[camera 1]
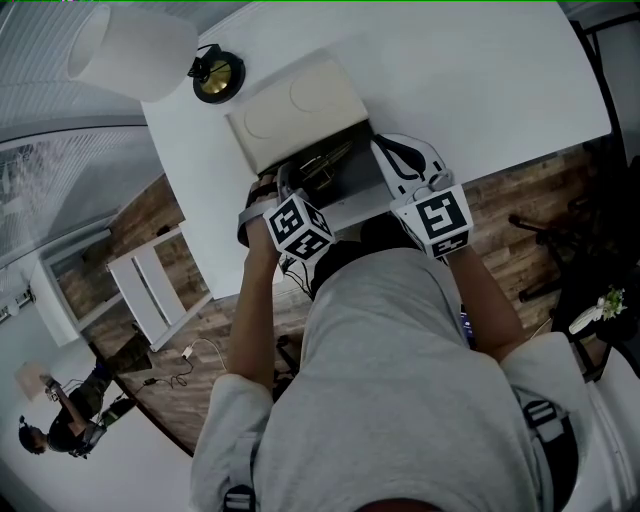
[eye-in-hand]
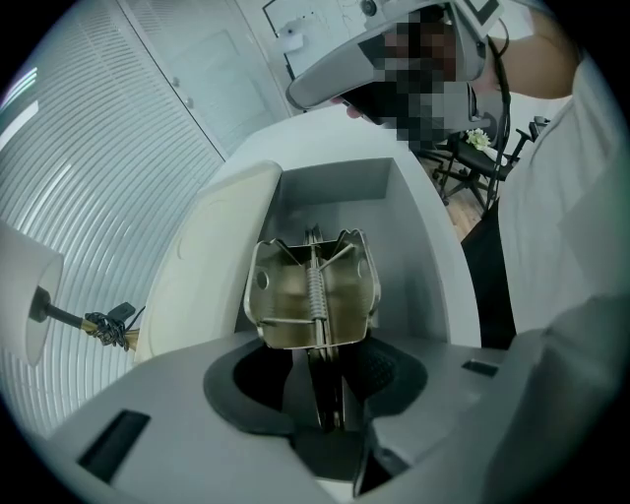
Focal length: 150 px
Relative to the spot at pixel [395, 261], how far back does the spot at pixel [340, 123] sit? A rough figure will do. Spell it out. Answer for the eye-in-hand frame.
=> Two hundred seventeen millimetres
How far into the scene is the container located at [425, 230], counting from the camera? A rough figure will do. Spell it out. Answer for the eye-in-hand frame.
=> Eighty-four millimetres
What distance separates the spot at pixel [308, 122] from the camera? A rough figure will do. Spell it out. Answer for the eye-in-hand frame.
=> Four hundred thirty-seven millimetres
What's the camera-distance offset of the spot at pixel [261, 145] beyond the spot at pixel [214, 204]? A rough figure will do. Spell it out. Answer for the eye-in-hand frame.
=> Two hundred ninety-four millimetres
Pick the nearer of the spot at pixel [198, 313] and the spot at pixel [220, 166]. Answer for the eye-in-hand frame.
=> The spot at pixel [198, 313]
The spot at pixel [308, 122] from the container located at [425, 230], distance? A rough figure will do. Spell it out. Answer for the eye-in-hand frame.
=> Five hundred eighty-four millimetres
